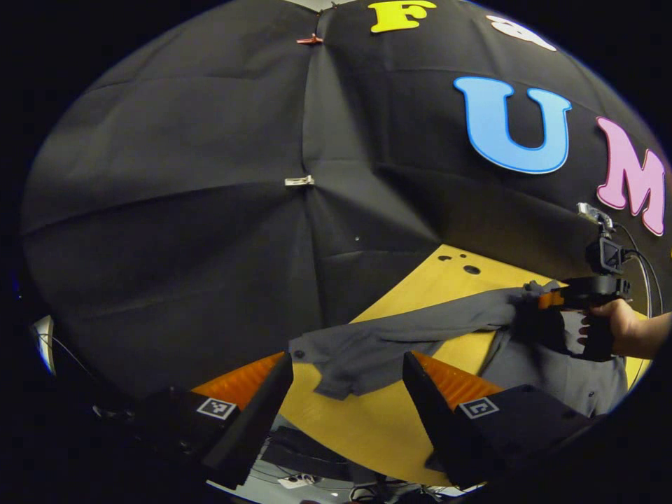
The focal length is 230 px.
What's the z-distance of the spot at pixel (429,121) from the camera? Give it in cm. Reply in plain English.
The spot at pixel (429,121) appears at a camera distance of 51.5cm.

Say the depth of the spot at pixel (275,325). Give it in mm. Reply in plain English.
The spot at pixel (275,325) has a depth from the camera of 707mm.

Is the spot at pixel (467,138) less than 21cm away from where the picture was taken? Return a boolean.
False

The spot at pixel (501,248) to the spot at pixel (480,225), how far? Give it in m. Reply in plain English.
The 3D distance between the spot at pixel (501,248) and the spot at pixel (480,225) comes to 0.120m.

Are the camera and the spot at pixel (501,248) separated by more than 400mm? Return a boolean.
True

